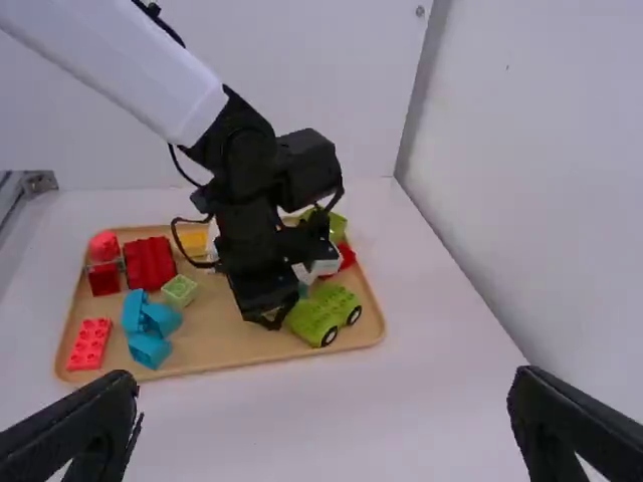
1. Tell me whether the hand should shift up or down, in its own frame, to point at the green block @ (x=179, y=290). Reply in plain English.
It's down in the gripper's frame.
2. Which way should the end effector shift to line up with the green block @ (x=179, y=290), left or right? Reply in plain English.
Easy: left.
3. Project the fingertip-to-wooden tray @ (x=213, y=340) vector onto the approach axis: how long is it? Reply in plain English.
About 0.303 m, forward only.
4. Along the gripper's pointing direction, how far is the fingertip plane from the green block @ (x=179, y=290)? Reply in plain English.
The green block @ (x=179, y=290) is 0.351 m ahead.
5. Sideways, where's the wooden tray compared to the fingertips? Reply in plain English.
Best guess: 0.133 m left.
